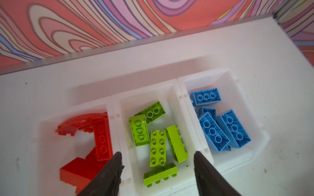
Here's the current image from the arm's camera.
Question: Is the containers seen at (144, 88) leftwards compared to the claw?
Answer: Yes

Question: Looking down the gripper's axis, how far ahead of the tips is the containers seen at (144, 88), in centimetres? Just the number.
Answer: 12.2

